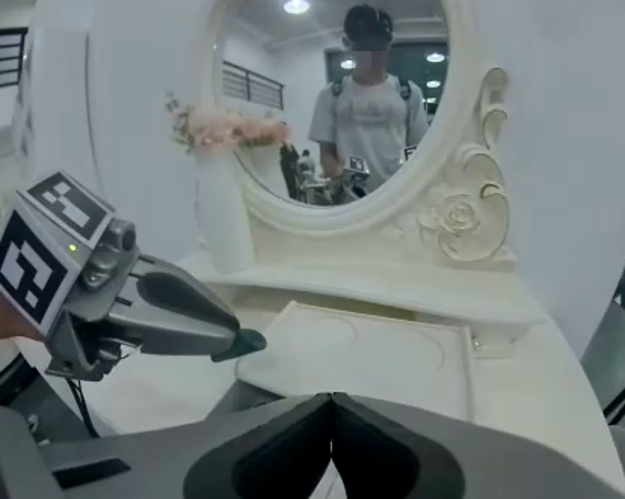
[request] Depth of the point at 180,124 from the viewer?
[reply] about 0.344 meters
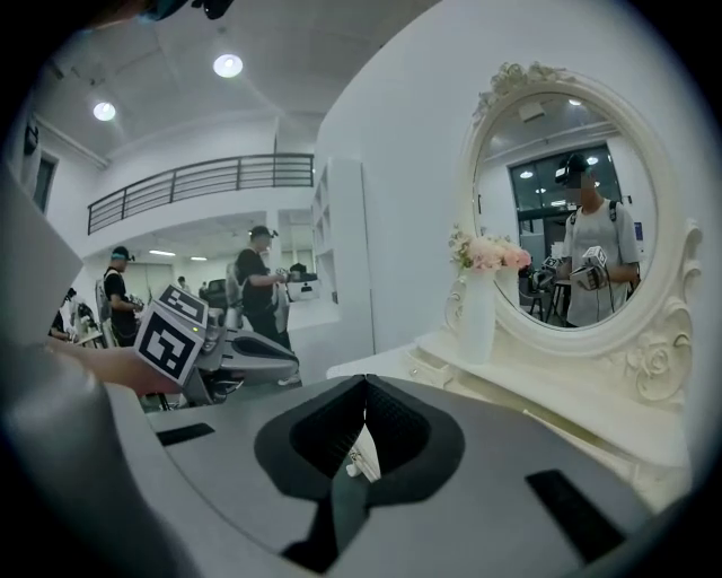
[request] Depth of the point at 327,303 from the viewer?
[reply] about 1.718 meters
